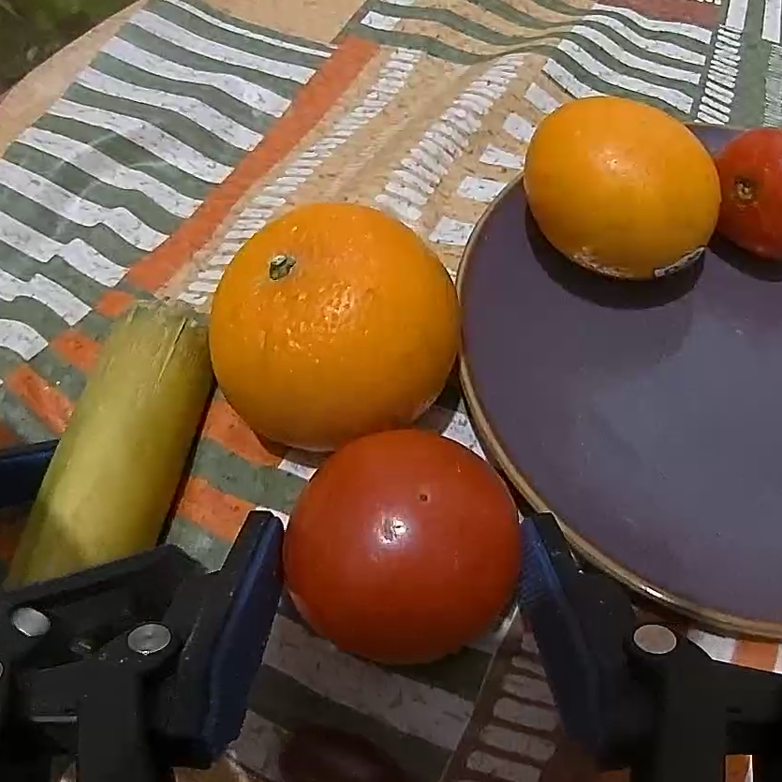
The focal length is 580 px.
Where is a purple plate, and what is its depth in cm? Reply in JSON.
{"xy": [742, 424], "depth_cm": 14.0}
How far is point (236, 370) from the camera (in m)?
0.137
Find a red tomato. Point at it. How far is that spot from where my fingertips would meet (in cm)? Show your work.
Where the fingertips would meet: at (401, 549), depth ≈ 12.9 cm
Red tomato: at (405, 546), depth ≈ 10.0 cm
Forward = object depth − fingertip depth = 10.0 − 12.9 = -2.9 cm
Right of the fingertips ≈ 0.0 cm
Down from the fingertips ≈ -0.9 cm
Total distance = √(forward² + right² + down²) = √((-2.9)² + 0.0² + (-0.9)²) = 3.0 cm
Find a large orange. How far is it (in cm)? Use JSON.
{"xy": [334, 326], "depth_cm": 12.6}
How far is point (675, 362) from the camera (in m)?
0.154
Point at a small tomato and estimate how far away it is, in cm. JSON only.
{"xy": [774, 190], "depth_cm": 14.4}
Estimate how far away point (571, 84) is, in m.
0.243
